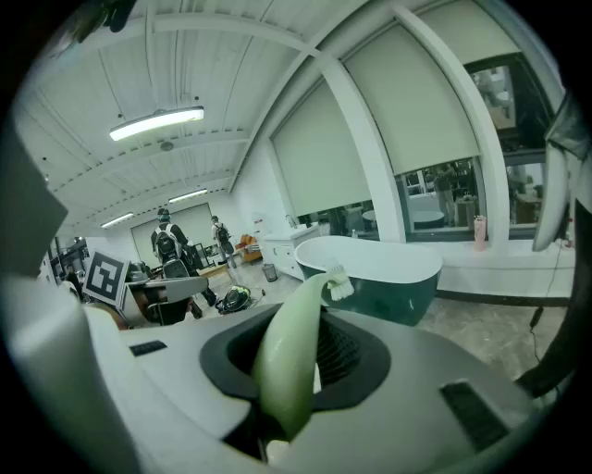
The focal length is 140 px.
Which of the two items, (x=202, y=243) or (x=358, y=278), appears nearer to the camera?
(x=358, y=278)

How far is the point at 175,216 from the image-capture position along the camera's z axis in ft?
14.464

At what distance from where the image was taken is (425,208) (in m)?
1.113

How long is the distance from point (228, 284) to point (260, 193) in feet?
7.052

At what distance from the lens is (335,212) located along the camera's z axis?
2010mm

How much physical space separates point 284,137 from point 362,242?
2.044 meters

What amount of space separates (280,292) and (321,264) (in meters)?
0.837

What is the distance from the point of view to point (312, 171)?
1.869 meters

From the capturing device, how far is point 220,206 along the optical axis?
204.58 inches

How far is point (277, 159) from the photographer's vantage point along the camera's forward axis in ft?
7.898

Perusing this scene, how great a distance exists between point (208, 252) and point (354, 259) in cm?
551.7

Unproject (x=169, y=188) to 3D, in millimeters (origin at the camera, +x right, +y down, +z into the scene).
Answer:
(-3601, -1342, 3062)

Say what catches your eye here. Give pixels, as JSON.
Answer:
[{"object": "handle", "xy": [290, 362]}]

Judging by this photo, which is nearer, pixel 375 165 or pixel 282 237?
pixel 375 165

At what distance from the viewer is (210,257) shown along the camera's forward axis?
509.2 centimetres

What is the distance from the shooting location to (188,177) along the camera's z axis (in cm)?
322.5

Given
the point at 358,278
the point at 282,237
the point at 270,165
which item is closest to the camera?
the point at 358,278

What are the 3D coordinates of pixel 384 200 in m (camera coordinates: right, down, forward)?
(0.789, -0.314, 1.114)
